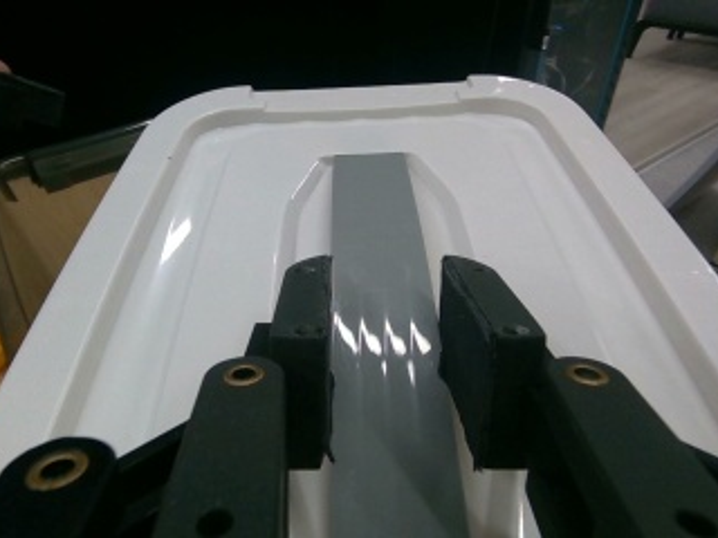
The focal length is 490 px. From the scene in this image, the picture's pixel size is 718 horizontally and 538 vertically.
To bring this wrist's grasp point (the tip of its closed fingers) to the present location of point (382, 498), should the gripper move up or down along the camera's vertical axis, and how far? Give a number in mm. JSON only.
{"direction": "down", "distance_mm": 32}

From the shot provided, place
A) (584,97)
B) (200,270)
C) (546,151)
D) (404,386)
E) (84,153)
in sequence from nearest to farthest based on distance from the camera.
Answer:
(404,386) < (200,270) < (546,151) < (84,153) < (584,97)

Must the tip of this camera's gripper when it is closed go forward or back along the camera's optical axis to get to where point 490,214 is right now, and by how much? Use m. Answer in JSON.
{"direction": "forward", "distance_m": 0.039}

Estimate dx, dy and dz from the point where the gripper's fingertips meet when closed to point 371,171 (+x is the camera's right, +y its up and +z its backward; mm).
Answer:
(-2, 39, -51)

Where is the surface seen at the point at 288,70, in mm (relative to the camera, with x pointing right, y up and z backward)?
(-191, 535, -1306)

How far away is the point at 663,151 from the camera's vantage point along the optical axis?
197.0cm

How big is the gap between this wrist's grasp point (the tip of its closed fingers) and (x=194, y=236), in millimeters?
69

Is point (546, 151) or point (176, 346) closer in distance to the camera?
point (176, 346)

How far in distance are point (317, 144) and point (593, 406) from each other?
14.5 cm

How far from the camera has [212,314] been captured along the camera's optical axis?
0.118 m

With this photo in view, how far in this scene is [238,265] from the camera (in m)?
0.136

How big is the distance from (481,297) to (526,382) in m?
0.015

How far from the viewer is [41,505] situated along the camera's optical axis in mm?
50

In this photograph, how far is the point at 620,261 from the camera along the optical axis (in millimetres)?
125

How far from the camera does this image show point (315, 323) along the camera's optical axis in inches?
3.01

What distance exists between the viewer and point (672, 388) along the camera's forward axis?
0.096 m

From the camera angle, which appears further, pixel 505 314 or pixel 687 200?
pixel 687 200

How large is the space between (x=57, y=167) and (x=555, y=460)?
0.349 m

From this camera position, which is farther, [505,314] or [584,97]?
[584,97]

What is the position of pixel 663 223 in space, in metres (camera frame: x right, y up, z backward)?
(0.080, 0.012, -0.130)

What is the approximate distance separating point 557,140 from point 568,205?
3.3 cm

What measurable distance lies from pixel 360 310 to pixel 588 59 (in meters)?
1.877

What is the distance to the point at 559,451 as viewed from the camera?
65 millimetres

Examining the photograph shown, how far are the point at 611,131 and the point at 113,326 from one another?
240.1cm

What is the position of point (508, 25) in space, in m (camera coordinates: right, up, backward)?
(0.402, 0.658, -1.319)

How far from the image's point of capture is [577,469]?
0.058 meters

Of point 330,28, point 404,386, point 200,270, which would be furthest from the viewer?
point 330,28
